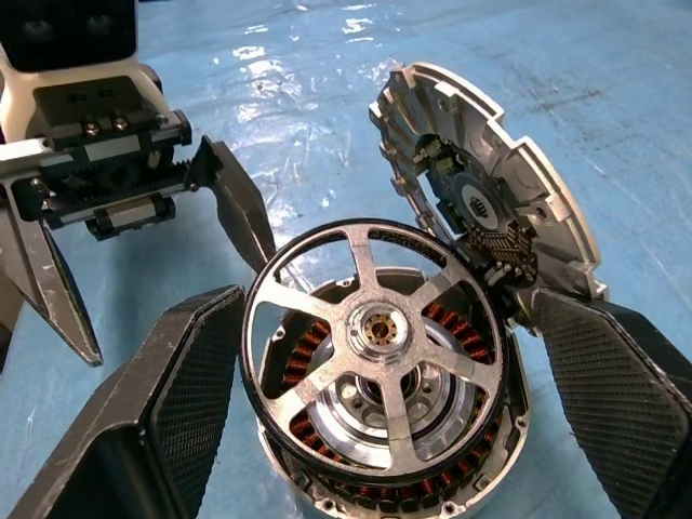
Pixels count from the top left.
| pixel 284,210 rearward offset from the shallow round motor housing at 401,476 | 156 mm |
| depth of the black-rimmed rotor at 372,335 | 109 mm |
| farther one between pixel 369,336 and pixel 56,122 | Pixel 56,122 |
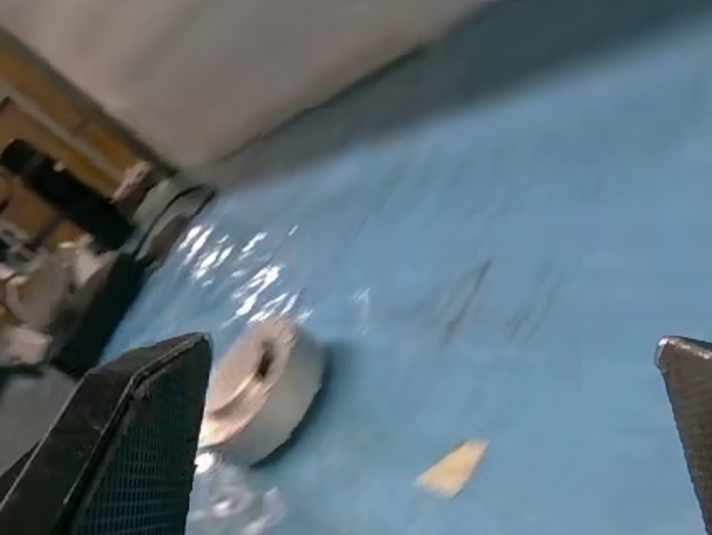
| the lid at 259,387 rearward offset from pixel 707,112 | 71 mm |
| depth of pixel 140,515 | 72 mm |
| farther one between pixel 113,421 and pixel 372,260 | Pixel 372,260 |
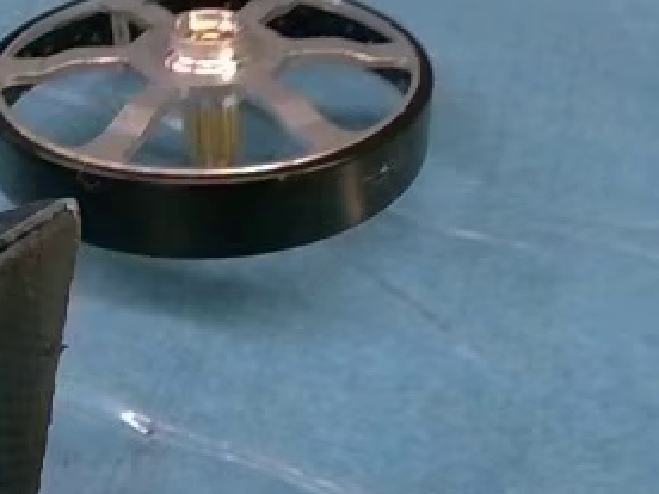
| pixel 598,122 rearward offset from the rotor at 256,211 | 47 mm |
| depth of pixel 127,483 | 149 mm |
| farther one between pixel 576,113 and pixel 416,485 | Pixel 576,113 |
